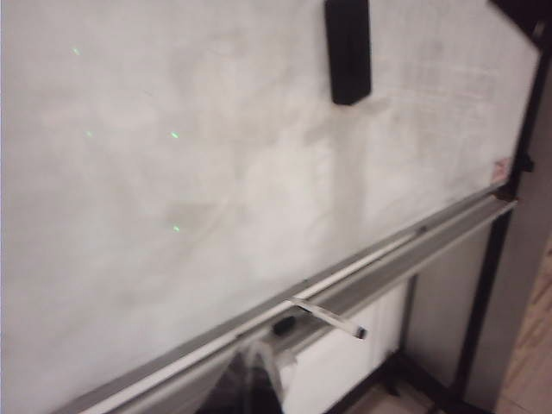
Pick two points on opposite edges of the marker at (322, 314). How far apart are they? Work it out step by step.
Physical size ~ 12.0 cm
Edges: (289, 298), (365, 335)
Size in pixels = sqrt((365 - 289)**2 + (335 - 298)**2) = 85 px
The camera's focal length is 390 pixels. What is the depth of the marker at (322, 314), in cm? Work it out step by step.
Distance from the camera = focal length * physical size / size in pixels = 390 * 12.0 / 85 = 55.1 cm
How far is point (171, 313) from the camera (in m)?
0.44
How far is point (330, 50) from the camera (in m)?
0.47
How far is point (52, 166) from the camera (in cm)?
30.5
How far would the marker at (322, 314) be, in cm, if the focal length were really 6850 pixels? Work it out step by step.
Distance from the camera = focal length * physical size / size in pixels = 6850 * 12.0 / 85 = 967.1 cm
